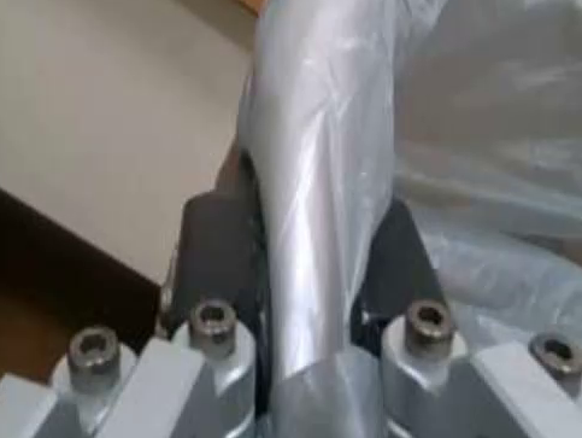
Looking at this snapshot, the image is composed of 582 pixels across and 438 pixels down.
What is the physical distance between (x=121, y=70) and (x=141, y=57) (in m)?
0.01

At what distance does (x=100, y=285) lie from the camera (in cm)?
67.8

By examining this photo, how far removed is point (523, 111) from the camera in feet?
0.49

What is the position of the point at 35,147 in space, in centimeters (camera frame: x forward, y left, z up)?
(32.8, 14.9, 3.1)

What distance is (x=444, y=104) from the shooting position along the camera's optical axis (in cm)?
14.6

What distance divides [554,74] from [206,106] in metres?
0.22

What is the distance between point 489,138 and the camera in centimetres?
15.4

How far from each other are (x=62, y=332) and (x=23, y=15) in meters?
0.36

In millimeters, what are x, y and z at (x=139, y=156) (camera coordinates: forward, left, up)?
(339, 90, 28)

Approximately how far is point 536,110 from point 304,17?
68 mm

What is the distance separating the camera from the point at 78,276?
66.8 centimetres

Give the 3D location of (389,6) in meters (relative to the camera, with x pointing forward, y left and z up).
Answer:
(0.119, -0.020, 0.032)

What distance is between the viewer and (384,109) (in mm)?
117

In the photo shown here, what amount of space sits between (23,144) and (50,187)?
2.5 cm

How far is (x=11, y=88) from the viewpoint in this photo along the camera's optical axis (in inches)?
12.39

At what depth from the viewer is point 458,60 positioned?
138mm

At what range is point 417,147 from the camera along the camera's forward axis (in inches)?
6.08
